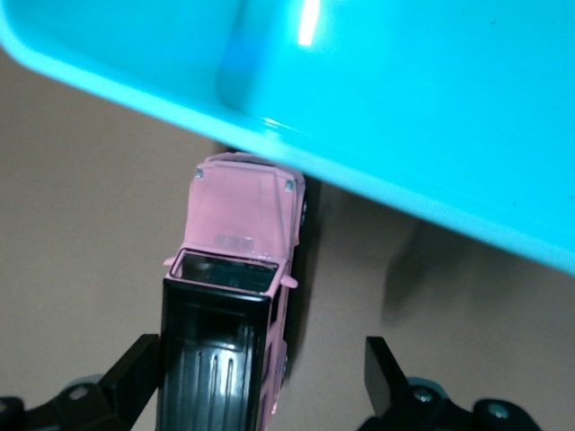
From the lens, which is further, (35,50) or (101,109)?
(101,109)

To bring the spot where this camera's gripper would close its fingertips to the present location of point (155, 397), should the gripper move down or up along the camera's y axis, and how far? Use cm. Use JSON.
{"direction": "down", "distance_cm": 4.5}

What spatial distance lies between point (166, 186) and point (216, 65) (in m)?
0.066

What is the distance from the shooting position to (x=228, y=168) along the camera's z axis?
149 mm

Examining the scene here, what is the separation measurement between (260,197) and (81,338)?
149 millimetres

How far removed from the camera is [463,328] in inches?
6.58

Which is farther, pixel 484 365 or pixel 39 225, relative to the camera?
pixel 39 225

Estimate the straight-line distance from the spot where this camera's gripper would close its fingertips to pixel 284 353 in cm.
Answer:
1.7

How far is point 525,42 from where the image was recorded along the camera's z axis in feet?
0.476

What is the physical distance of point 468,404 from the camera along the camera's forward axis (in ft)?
0.563

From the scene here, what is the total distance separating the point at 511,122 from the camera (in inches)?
5.90

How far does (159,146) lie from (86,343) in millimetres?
126

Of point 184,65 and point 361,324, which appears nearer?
point 184,65

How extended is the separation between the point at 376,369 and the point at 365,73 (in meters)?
0.125

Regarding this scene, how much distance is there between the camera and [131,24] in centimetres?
10.7

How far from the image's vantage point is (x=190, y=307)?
13.5 cm

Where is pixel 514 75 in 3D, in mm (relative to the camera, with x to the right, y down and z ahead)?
(96, -60, 147)

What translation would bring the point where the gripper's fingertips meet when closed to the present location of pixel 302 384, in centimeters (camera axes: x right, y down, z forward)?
(1.8, 3.0, 2.1)

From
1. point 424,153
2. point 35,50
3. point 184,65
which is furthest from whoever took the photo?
point 424,153

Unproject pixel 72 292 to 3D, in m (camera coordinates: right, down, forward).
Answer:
(-0.127, 0.044, 0.201)

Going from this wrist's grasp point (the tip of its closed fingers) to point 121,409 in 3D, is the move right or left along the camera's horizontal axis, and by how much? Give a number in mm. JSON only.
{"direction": "left", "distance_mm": 45}

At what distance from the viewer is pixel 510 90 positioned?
148 millimetres

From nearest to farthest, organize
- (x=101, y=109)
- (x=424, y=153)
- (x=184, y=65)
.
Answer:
(x=184, y=65), (x=424, y=153), (x=101, y=109)

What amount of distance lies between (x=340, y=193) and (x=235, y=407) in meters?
0.103

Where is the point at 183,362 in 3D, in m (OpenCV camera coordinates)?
(-0.042, 0.058, 0.139)

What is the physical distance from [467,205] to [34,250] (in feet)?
0.771

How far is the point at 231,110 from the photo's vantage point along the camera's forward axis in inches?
6.26
